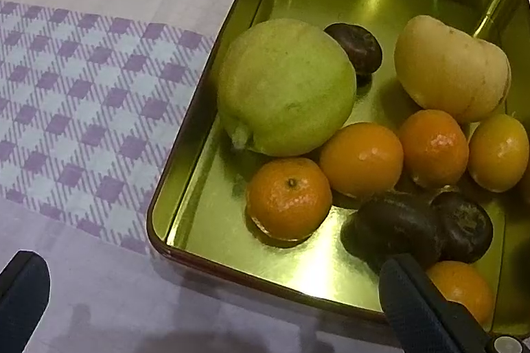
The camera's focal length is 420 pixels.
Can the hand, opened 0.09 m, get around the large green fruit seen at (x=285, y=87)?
Yes
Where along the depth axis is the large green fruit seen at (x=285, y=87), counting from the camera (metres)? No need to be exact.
Approximately 0.17 m
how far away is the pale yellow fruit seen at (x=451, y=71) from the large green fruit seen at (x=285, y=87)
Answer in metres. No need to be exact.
Approximately 0.09 m
